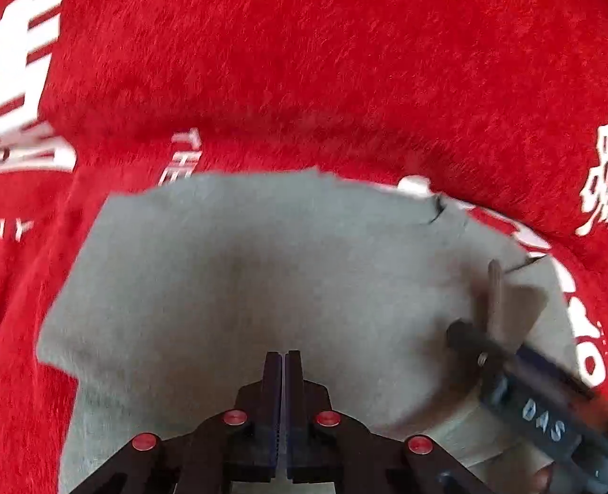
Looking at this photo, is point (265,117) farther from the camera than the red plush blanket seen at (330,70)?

yep

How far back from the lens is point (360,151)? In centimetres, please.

In this image, the depth of point (360,151) is roughly 27.4cm.

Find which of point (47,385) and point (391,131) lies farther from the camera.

Given point (47,385) and point (391,131), the farther one from the lens is point (391,131).

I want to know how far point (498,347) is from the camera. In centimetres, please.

The distance between the camera and point (498,347) comes out to 12.5cm.

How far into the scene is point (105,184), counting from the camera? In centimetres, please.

The depth at point (105,184) is 25.8cm.

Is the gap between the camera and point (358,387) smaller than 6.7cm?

nope

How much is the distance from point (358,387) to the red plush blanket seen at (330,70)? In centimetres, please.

The 3D distance between point (358,387) and the red plush blanket seen at (330,70) comes to 23.2cm.

